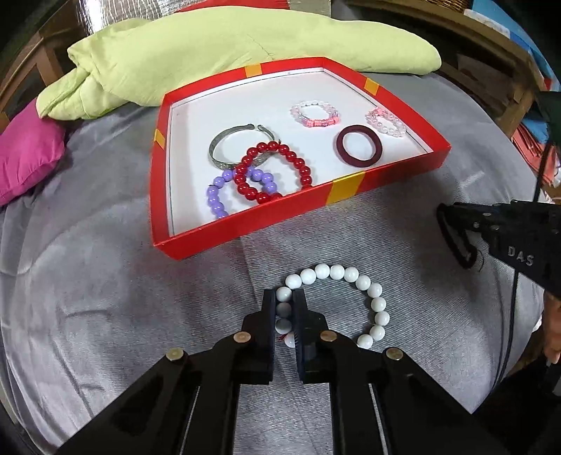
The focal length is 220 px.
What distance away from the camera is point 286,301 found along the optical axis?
12.8cm

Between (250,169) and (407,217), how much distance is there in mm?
131

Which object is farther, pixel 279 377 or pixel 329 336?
pixel 279 377

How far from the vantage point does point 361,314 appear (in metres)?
0.120

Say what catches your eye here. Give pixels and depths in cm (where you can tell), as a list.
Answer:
- maroon ring (359, 145)
- silver bangle (224, 144)
- white bead bracelet (351, 277)
- grey bedcover (105, 280): 14.2 cm
- red box (344, 189): 14.3 cm

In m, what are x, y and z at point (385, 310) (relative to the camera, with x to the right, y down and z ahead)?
(0.067, 0.045, 0.119)

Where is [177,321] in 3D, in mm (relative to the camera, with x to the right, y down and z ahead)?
(-69, 55, 126)

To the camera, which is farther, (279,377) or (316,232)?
(316,232)

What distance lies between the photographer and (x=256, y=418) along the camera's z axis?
9.7cm

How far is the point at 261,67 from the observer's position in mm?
251

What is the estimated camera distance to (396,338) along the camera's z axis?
0.111m

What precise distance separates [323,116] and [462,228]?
0.178m

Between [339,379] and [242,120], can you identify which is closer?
[339,379]

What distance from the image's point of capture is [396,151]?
174 millimetres

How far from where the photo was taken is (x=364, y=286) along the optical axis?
0.409 feet

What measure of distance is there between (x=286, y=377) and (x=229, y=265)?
8.2 cm

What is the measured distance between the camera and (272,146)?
16.6 cm

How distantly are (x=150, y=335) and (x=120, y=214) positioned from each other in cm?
12.9
